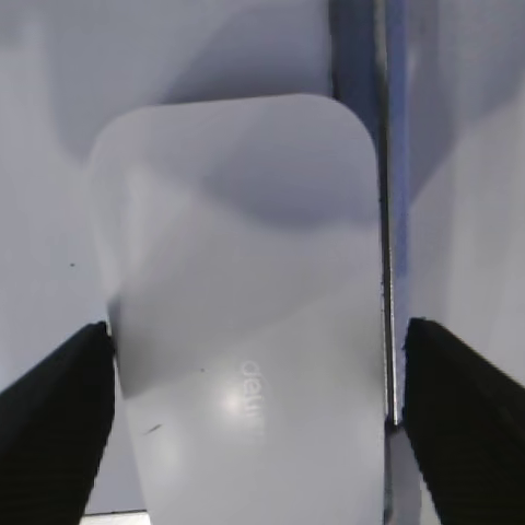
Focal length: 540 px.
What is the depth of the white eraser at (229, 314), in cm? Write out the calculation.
True size ≈ 6.3 cm
Opposite edges: (109, 320), (380, 307)
Apparent size = √((380 − 109)² + (320 − 307)²) = 271 px
Depth = focal length × true size ÷ apparent size = 540 × 6.3 ÷ 271 = 12.6 cm
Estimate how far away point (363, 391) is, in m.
0.131
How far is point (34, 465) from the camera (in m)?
0.081
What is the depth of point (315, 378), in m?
0.129
